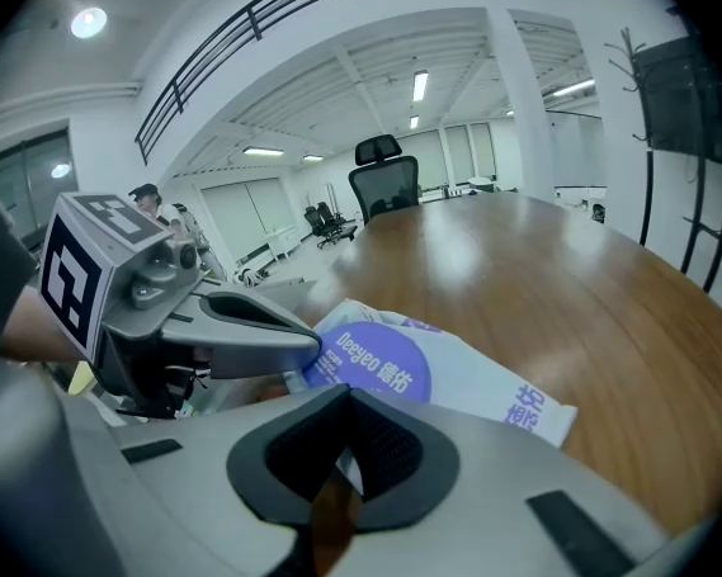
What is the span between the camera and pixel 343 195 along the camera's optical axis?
5653 mm

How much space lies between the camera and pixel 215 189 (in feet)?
12.18

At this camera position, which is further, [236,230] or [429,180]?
[429,180]

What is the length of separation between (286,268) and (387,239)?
4.40 m

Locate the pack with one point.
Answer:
(459, 383)

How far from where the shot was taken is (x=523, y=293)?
6.61 inches

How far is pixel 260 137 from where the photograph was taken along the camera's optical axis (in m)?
2.80

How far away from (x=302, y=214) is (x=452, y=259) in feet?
21.88

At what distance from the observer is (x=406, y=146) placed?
4880 mm

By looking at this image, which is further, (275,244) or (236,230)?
(275,244)

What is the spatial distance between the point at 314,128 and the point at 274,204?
3019 millimetres

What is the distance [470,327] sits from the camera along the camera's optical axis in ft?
0.52

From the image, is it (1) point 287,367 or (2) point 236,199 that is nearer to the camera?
(1) point 287,367

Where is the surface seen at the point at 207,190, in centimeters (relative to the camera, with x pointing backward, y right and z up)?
(-351.6, -358.7, 234.4)

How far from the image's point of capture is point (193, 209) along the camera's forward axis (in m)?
3.19

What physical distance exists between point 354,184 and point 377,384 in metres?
1.50

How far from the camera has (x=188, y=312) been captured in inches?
3.65

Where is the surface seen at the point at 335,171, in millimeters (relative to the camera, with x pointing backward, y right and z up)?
(-5380, -755, 3589)
